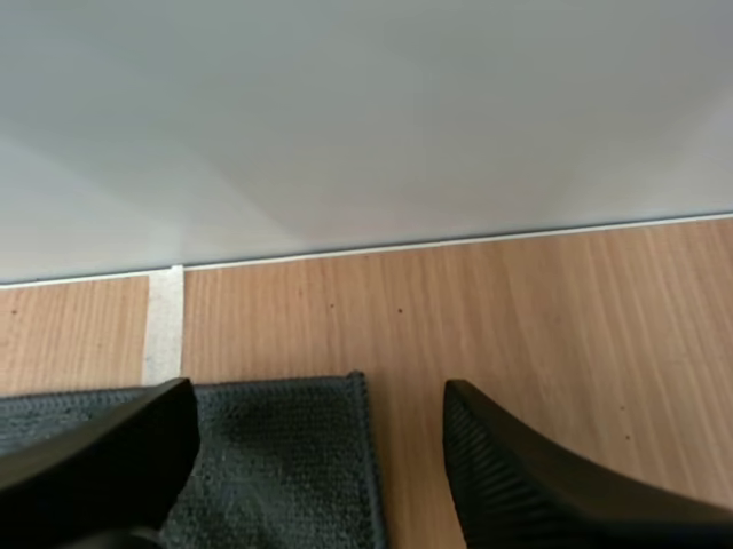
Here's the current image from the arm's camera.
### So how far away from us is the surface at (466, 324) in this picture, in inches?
It's 4.8in away.

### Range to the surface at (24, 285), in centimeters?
Close to 13.9cm.

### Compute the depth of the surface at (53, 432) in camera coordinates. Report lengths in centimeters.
I'd say 12.6cm.

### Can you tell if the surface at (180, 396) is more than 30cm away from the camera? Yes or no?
No

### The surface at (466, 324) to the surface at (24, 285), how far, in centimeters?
About 13.7cm, straight-line.

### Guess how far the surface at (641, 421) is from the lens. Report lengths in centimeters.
11.1cm.

